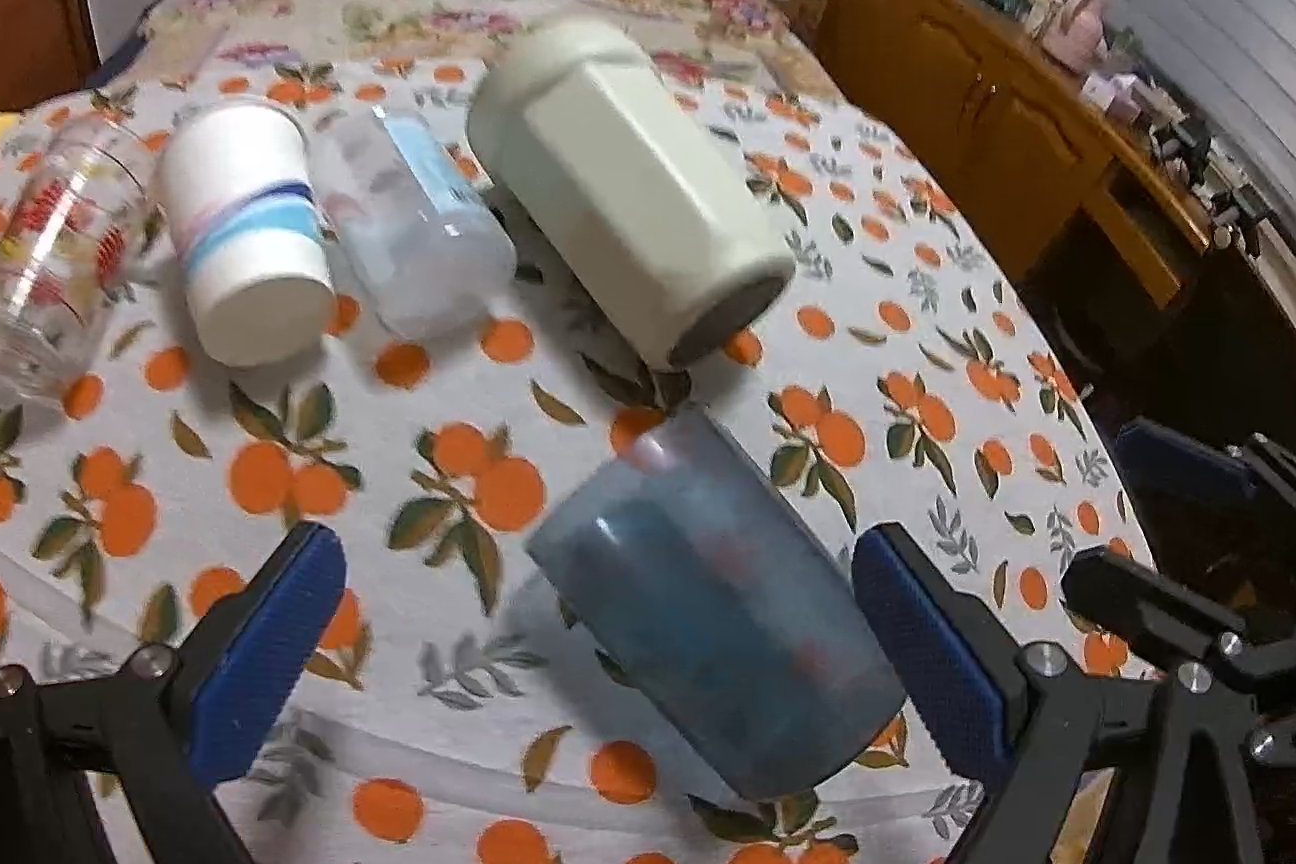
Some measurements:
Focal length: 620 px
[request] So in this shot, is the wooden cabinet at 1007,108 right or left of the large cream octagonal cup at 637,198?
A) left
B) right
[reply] B
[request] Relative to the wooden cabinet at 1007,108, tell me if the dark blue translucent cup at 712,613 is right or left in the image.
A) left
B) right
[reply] A
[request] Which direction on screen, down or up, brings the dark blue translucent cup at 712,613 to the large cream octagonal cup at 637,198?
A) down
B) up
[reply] B
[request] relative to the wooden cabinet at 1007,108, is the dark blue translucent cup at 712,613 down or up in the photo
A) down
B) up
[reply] A
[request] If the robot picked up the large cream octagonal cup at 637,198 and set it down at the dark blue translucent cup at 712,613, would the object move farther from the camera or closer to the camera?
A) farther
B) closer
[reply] B
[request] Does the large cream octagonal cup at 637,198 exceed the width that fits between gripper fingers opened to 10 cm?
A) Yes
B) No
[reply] B
